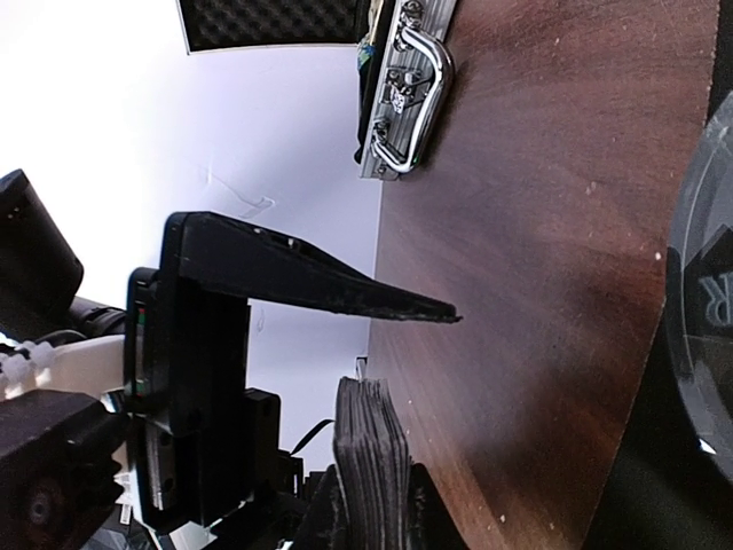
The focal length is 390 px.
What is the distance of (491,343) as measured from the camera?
0.143 meters

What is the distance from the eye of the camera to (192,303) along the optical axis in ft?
0.358

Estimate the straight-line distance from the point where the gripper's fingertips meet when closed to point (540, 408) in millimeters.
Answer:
52

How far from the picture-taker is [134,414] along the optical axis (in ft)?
0.349

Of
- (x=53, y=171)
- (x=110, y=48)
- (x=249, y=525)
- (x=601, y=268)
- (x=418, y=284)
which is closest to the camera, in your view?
(x=601, y=268)

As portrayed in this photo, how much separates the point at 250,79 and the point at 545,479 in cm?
47.0

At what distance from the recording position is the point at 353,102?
0.433 meters

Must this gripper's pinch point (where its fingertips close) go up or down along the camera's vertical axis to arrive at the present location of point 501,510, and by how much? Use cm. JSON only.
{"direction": "down", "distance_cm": 3.3}

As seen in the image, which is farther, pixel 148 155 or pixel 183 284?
pixel 148 155

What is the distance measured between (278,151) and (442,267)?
316 millimetres

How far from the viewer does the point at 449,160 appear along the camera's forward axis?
0.198 metres

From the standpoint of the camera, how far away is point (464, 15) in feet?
0.557

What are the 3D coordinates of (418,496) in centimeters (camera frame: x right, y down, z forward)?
(0.9, 4.6, 7.0)

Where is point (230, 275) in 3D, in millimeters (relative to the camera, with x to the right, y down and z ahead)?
(-39, 1, 102)

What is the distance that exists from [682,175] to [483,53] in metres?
0.123

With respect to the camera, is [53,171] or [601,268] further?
[53,171]

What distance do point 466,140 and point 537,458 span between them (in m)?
0.140

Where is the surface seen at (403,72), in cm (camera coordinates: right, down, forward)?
(1.9, -12.3, 21.9)

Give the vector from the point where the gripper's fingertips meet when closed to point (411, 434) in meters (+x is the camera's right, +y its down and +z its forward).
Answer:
(0.025, 0.056, 0.156)

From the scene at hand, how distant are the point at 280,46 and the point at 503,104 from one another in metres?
0.365

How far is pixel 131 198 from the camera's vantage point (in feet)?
1.444

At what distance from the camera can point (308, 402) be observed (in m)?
0.569

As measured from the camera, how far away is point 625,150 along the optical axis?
0.073 metres

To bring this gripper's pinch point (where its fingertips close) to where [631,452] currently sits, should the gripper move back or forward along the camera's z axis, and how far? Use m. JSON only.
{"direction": "back", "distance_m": 0.029}

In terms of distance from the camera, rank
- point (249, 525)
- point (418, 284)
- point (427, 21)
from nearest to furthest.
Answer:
point (249, 525) → point (427, 21) → point (418, 284)

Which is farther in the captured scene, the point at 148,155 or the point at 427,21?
the point at 148,155

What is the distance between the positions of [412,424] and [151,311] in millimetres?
195
